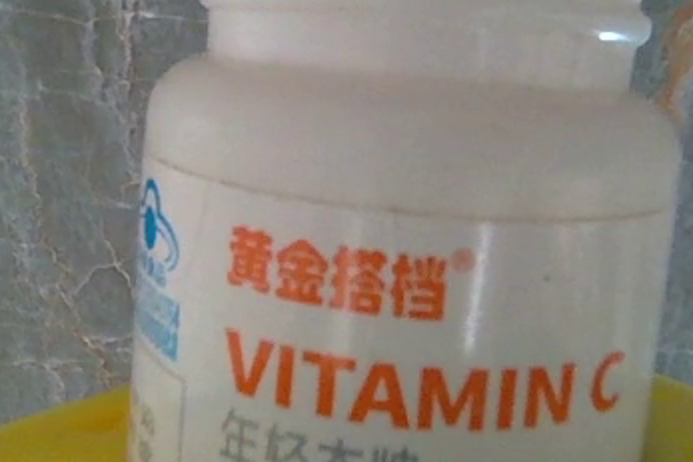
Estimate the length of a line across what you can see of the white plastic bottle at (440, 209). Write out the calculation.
Real size ~ 4.3 cm
Edge pixels: (144, 194), (669, 221)
Apparent size = sqrt((669 - 144)**2 + (221 - 194)**2) = 526 px
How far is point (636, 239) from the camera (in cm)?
6.1
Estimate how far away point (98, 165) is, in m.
0.145
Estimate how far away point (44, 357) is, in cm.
18.3
